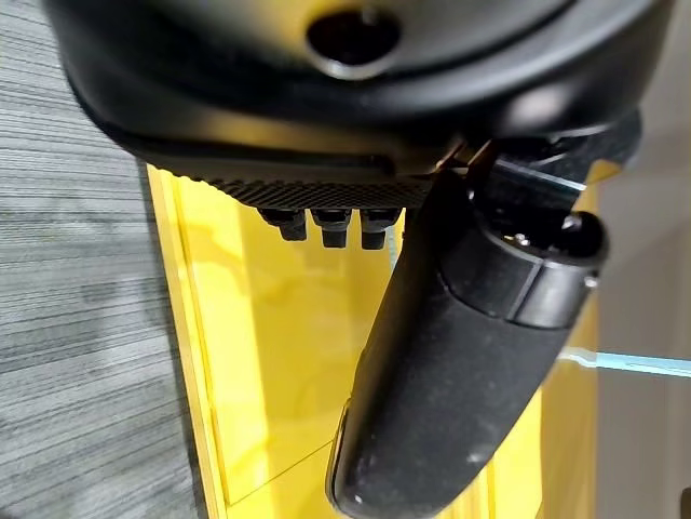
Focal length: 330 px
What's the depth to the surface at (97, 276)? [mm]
543 millimetres
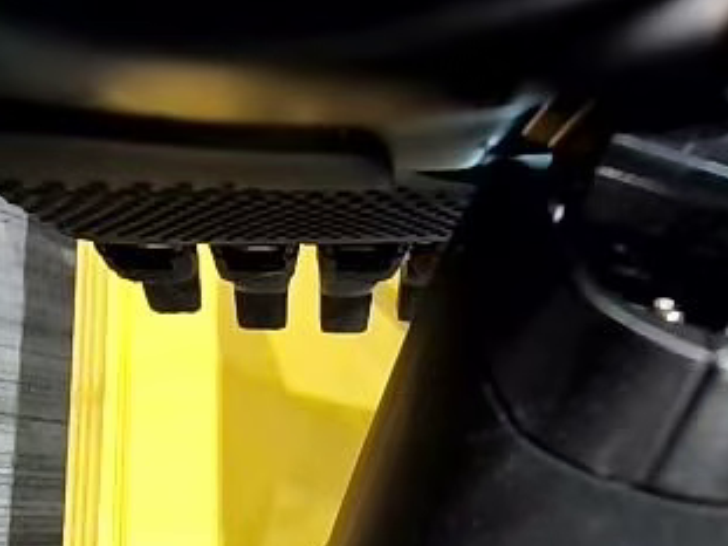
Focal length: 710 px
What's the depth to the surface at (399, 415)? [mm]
80 millimetres
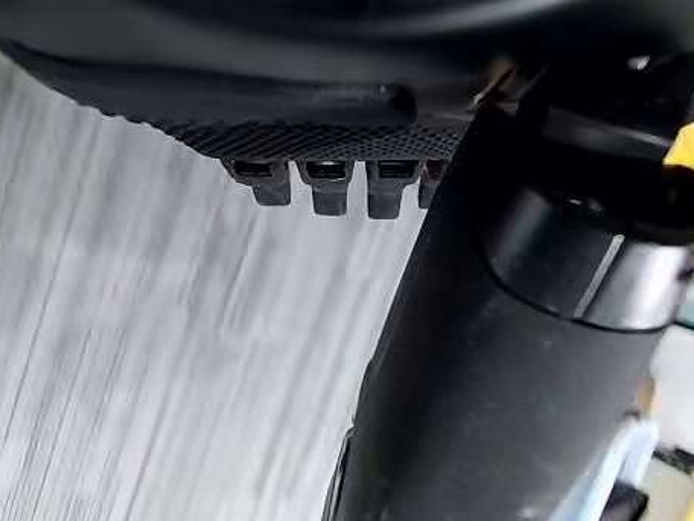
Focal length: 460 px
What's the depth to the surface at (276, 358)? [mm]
944 millimetres
